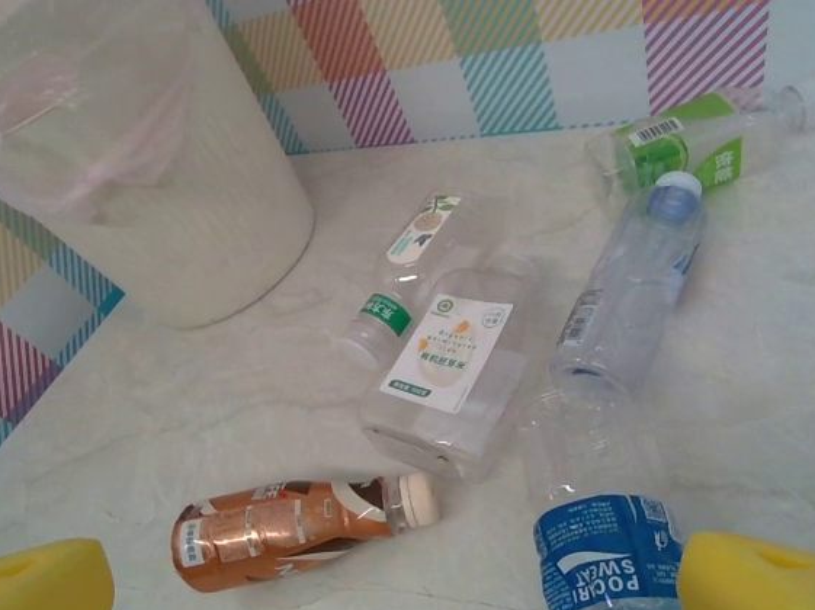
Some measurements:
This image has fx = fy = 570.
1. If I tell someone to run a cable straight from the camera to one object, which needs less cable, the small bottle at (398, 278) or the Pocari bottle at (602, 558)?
the Pocari bottle
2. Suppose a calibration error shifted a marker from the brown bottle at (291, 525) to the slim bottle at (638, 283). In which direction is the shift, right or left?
right
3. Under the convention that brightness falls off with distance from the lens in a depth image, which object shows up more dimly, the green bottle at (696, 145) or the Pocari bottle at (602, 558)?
the green bottle
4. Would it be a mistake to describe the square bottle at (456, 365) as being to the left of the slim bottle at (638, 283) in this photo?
no
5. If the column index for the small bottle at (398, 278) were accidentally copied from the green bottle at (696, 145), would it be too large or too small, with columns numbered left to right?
too large
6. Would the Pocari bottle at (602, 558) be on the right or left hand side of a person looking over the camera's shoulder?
right
